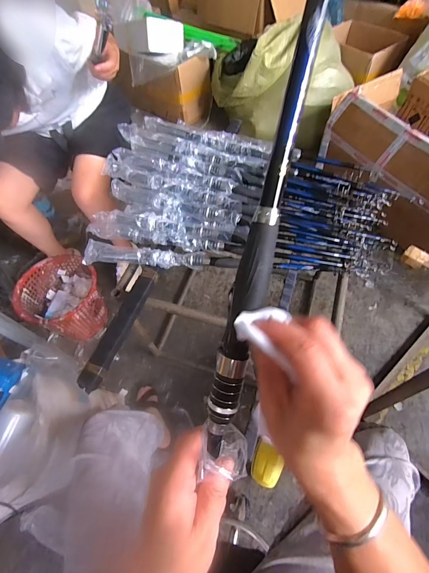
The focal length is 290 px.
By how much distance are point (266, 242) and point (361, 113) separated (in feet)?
4.63

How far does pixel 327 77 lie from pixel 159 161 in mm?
1101

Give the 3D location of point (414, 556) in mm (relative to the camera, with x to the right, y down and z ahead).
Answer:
(156, 209, 227)

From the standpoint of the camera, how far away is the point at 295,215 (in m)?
0.74

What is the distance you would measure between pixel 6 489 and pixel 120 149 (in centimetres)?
83.0

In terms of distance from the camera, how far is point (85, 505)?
0.47 metres

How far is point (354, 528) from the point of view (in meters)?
0.21

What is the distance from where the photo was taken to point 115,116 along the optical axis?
41.19 inches

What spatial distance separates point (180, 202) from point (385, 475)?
2.273 feet

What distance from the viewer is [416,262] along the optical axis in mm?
630

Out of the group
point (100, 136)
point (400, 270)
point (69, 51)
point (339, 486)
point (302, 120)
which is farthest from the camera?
point (302, 120)

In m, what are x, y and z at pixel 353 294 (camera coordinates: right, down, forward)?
(0.567, 0.031, 1.194)

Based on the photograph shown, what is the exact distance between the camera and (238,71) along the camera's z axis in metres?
1.42

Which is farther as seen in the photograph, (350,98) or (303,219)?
(350,98)

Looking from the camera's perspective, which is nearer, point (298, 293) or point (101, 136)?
point (101, 136)

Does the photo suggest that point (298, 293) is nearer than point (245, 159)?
No

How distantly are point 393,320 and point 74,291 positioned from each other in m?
1.25

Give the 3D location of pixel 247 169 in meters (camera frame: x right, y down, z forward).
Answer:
(0.088, -0.311, 0.775)

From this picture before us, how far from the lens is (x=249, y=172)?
0.77 metres

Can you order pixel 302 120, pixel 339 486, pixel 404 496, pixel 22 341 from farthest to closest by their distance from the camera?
pixel 302 120 → pixel 22 341 → pixel 404 496 → pixel 339 486

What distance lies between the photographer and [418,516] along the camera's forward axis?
829mm

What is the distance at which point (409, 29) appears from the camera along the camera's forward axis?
150.3 cm

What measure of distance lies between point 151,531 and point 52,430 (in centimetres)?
56.6
